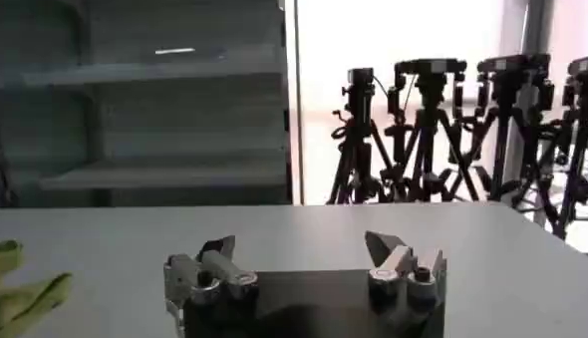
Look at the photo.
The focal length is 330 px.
Operator: what is distance of pixel (138, 61) to the camera
Tell me briefly.
Robot: About 1436 millimetres.
Operator: what is distance of pixel (276, 69) to the camera
Tell me briefly.
Robot: About 1061 millimetres.
Operator: what is distance of pixel (431, 103) to the camera
Tell me briefly.
Robot: About 1179 millimetres.
